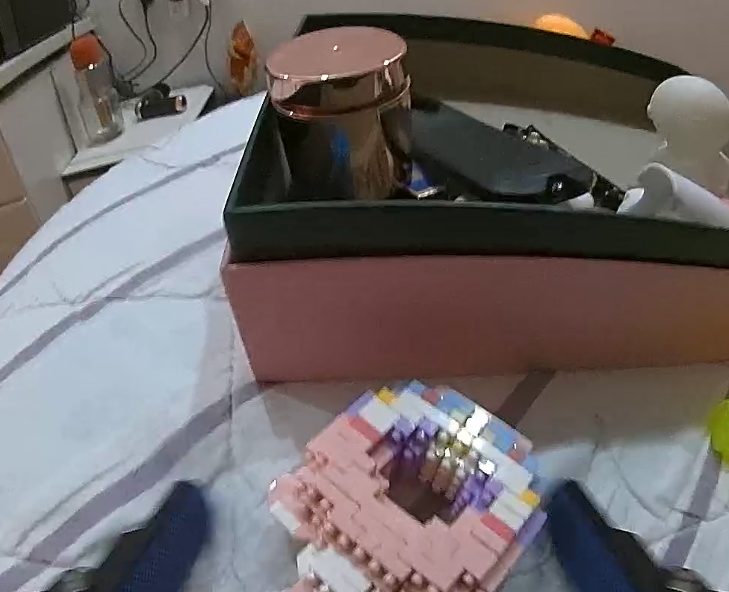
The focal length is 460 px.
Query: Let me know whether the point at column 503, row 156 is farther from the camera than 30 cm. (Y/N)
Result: N.
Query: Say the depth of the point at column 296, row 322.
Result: 11.5 cm.
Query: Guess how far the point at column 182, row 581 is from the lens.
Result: 8.4 cm.
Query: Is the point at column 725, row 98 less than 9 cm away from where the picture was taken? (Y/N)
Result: N.
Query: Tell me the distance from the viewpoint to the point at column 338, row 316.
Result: 11.3 cm.
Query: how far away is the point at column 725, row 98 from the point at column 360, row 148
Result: 19.6 cm.
